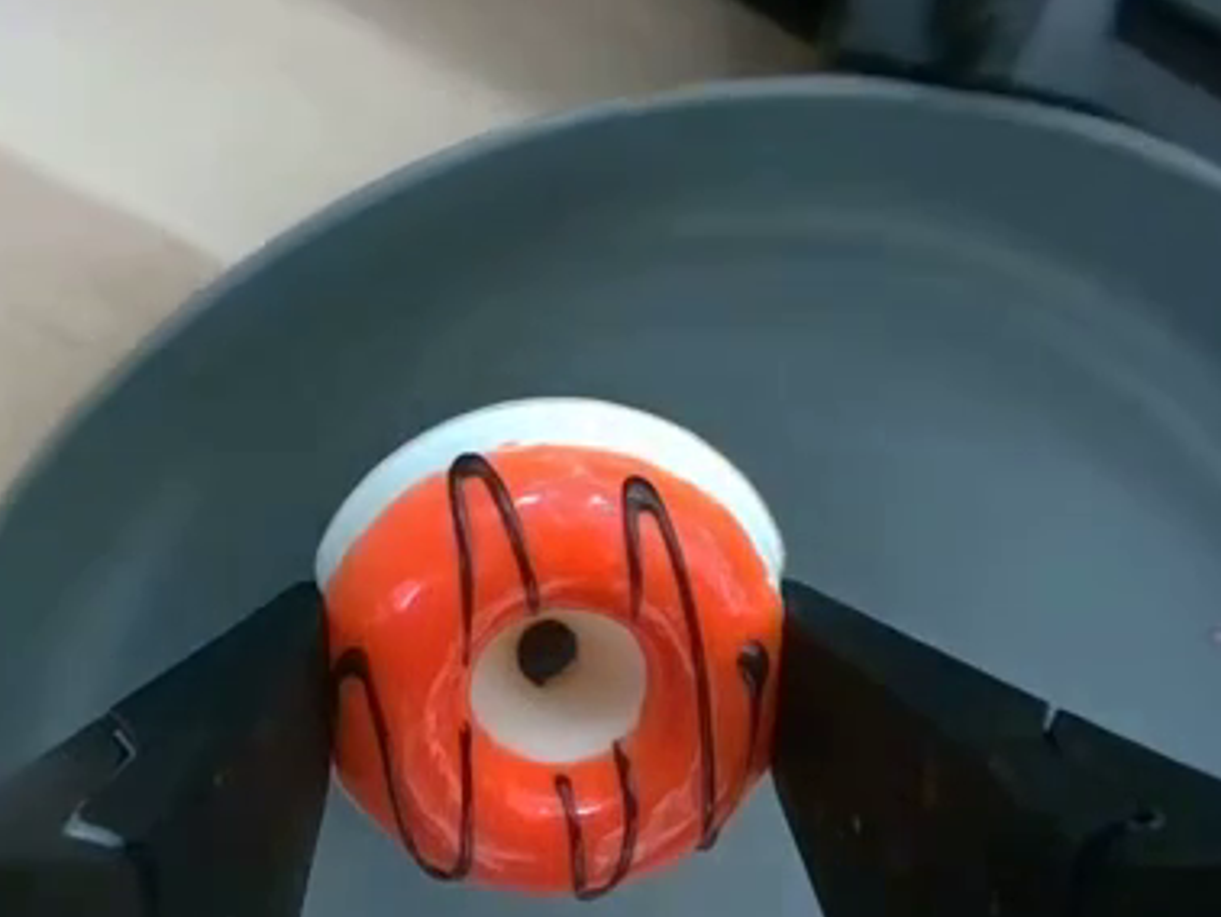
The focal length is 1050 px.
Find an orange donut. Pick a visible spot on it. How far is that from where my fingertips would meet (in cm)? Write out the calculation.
Where the fingertips would meet: pixel (565, 639), depth ≈ 10.9 cm
Orange donut: pixel (553, 582), depth ≈ 9.3 cm
Ahead = object depth - fingertip depth = 9.3 - 10.9 = -1.6 cm
Right of the fingertips ≈ -0.3 cm
Down from the fingertips ≈ -0.8 cm
Straight-line distance = √(ahead² + right² + down²) = √((-1.6)² + (-0.3)² + (-0.8)²) = 1.8 cm
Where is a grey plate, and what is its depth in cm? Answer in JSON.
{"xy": [1106, 427], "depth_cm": 12.2}
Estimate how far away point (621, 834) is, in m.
0.096
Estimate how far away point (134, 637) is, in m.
0.118
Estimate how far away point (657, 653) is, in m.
0.095
